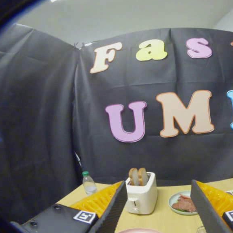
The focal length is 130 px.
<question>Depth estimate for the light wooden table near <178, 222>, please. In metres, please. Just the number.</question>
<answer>0.319</answer>
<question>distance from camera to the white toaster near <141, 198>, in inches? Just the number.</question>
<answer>16.7</answer>
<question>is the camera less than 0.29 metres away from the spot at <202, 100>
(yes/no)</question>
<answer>No</answer>
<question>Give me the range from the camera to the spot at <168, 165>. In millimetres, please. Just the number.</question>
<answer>756</answer>
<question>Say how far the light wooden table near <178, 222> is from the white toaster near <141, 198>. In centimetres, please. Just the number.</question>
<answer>20.3</answer>
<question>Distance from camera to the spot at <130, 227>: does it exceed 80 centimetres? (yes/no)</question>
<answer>No</answer>
